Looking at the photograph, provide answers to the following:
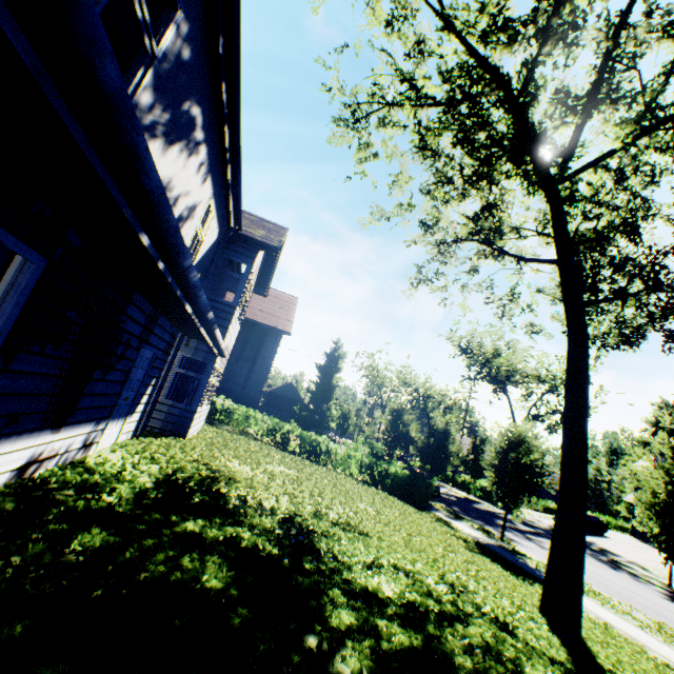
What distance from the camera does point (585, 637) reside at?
25.1 feet

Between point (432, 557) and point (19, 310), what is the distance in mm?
9802

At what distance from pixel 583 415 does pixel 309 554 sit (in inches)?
316

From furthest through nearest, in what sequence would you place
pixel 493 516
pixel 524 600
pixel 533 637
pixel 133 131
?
pixel 493 516 > pixel 524 600 > pixel 533 637 > pixel 133 131

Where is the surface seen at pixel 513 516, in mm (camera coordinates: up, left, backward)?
(-9566, -9397, -17953)

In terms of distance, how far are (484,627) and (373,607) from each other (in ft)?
7.57

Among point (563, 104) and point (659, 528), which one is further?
point (659, 528)

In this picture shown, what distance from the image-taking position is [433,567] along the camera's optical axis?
7.95 metres

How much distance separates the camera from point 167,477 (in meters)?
6.14

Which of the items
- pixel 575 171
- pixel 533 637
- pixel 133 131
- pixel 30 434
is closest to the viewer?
pixel 133 131

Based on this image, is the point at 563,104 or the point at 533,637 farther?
the point at 563,104

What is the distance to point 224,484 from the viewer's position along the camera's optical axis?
742cm

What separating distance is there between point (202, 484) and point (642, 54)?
12.8 metres

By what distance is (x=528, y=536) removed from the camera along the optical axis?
72.1ft

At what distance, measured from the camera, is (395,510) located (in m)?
14.6

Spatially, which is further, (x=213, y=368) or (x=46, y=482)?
(x=213, y=368)

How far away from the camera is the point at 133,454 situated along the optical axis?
6.87 m

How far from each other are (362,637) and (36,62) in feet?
16.5

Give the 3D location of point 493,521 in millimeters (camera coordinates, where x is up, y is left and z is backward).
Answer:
(-13051, -11043, -23797)

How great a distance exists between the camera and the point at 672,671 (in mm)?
8031

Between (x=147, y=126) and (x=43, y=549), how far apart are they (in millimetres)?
4772

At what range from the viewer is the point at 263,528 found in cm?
575

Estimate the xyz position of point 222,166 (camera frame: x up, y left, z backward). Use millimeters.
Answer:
(4037, 2713, -8000)
